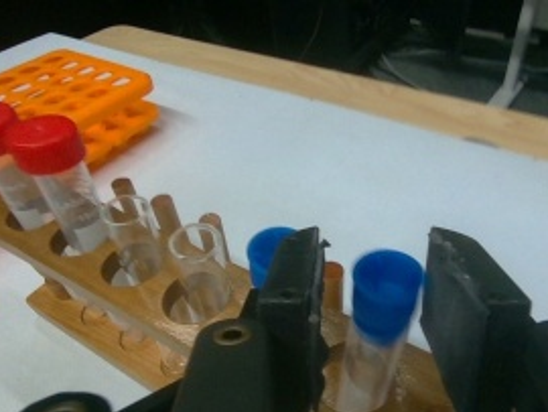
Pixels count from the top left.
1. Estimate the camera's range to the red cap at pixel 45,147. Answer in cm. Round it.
13
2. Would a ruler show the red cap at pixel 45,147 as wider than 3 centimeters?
no
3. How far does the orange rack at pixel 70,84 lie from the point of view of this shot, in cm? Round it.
35
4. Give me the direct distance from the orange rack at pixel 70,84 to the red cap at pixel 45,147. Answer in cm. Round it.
26
